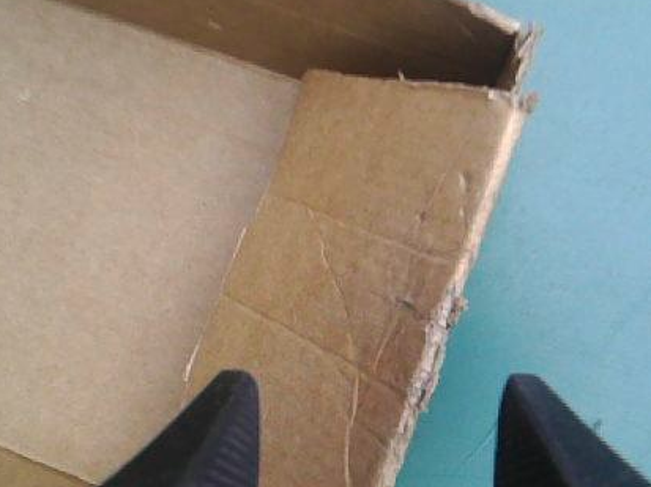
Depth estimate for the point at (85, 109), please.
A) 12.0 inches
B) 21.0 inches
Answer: A
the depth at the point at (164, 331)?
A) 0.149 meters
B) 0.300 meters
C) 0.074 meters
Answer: B
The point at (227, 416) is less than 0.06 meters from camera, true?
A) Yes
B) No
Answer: B
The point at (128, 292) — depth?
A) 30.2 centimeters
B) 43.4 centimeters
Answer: A
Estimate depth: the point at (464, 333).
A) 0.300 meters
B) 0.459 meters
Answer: A
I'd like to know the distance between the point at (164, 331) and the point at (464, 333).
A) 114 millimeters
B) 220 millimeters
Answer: A
